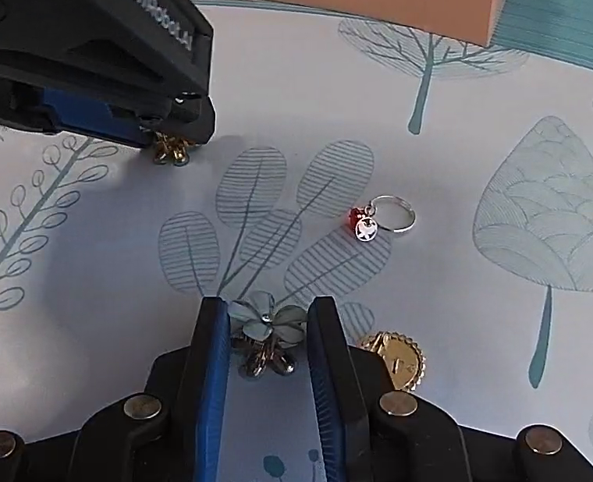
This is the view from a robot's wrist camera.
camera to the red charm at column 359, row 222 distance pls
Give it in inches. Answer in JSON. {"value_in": 5.8}
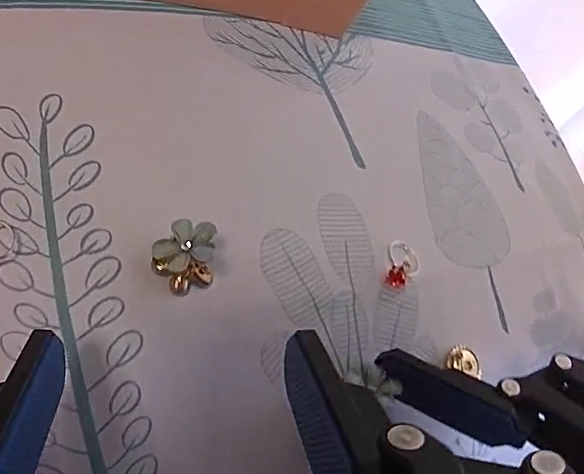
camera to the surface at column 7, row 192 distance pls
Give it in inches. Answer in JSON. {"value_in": 5.6}
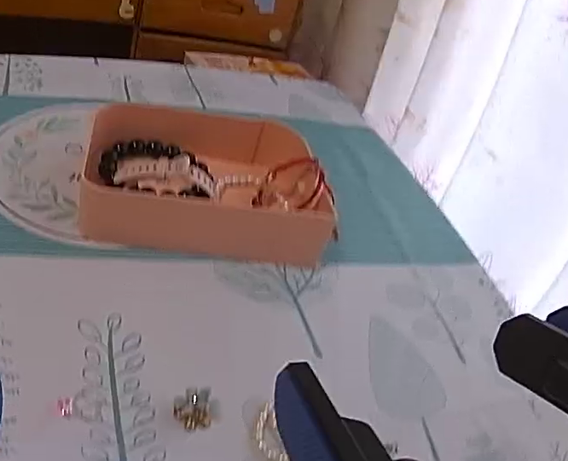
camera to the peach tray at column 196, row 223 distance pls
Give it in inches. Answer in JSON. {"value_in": 13.7}
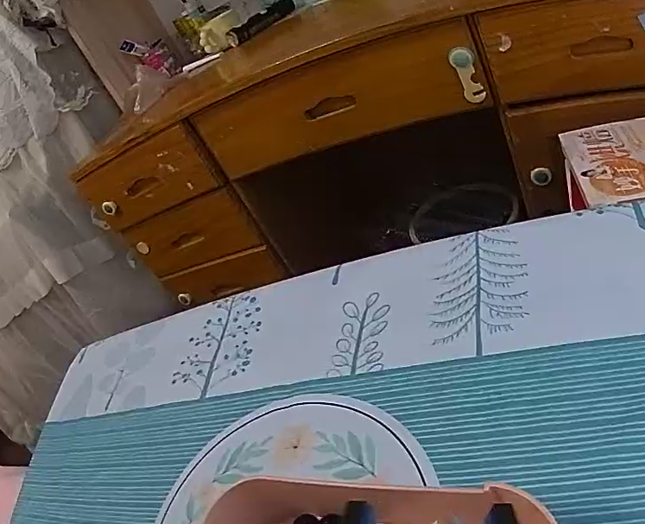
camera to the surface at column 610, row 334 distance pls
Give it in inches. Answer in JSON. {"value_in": 10.0}
